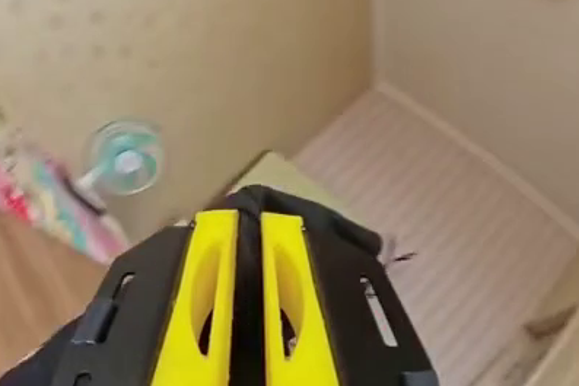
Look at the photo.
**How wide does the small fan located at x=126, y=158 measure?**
roughly 0.35m

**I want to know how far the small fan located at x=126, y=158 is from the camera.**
1.83m from the camera.

